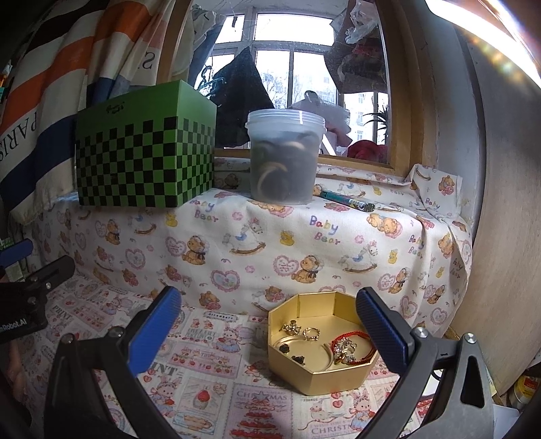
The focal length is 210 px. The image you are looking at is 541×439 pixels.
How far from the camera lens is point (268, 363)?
0.17m

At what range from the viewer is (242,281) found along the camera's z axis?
0.24m

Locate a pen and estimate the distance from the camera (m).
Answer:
(348, 201), 0.240 m

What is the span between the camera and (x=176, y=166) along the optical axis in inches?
7.14

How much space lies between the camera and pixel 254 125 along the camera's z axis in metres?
0.21

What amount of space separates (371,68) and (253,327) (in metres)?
1.62

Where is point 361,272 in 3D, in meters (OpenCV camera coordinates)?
(0.109, 0.052, 0.223)

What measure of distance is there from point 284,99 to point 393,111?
1308 mm

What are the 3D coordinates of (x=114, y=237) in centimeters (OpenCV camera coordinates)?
(-21.8, 1.4, 23.2)

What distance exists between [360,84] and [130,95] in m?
1.56

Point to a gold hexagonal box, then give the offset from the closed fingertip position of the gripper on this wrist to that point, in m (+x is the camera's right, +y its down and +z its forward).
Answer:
(306, 371), offset (0.028, 0.076, 0.002)

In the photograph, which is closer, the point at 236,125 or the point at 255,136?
the point at 255,136

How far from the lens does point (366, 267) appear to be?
0.22 metres

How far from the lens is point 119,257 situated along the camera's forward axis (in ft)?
0.79

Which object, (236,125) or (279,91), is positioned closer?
(236,125)

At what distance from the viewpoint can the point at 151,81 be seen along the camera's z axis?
250 mm

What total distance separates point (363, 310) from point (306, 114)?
193 mm

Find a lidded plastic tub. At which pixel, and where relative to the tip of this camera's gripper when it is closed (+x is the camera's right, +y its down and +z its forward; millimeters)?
(284,155), offset (15, -113, 82)

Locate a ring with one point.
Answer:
(311, 333)

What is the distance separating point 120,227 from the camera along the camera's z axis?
22.6 centimetres

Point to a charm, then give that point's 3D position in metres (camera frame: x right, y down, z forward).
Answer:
(352,344), at (0.093, 0.130, 0.191)

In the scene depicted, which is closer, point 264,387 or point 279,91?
point 264,387
